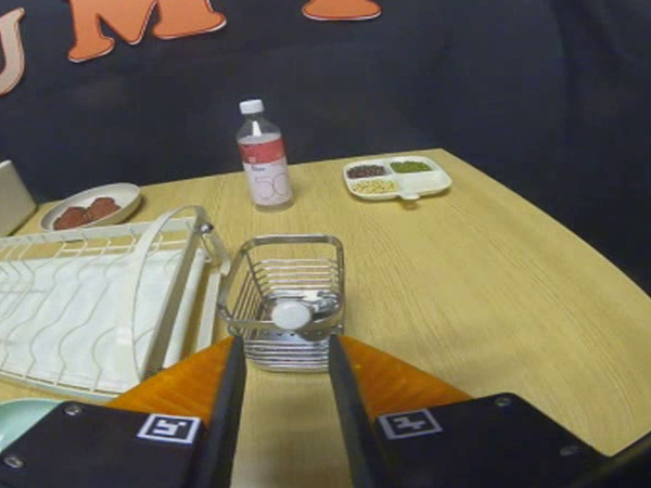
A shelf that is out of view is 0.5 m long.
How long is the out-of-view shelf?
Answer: The shelf is 0.5 m long.
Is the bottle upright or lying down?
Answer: Standing upright
Say whether the cream plate at x=66, y=219 is located less than 1000 millimetres from the camera that shot this.
Answer: yep
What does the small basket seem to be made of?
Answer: The small basket seems to be made of metal wire.
Does point x=373, y=103 lie beyond 390 millimetres of the camera?
Answer: yep
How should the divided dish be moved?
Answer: Keep it level and move it slowly so its contents don't spill.
how far is it the red label at x=263, y=156 to the cream plate at x=66, y=219
Answer: about 374 millimetres
